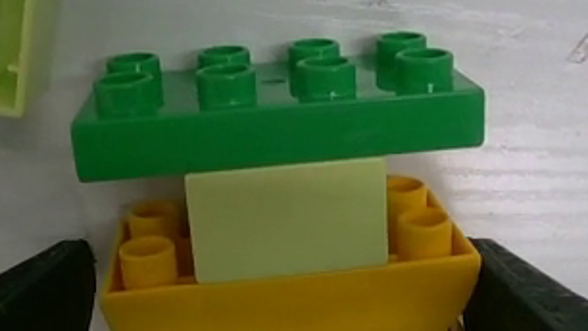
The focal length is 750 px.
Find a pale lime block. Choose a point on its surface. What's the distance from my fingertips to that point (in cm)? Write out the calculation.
Where the fingertips would meet: pixel (269, 254), depth ≈ 14.9 cm
Pale lime block: pixel (283, 220), depth ≈ 11.8 cm
Ahead = object depth − fingertip depth = 11.8 − 14.9 = -3.1 cm
Right of the fingertips ≈ 0.3 cm
Down from the fingertips ≈ -0.9 cm
Distance = √(ahead² + right² + down²) = √((-3.1)² + 0.3² + (-0.9)²) = 3.2 cm
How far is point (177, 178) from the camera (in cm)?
14.6
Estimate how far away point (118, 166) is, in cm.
11.3
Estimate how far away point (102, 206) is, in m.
0.15
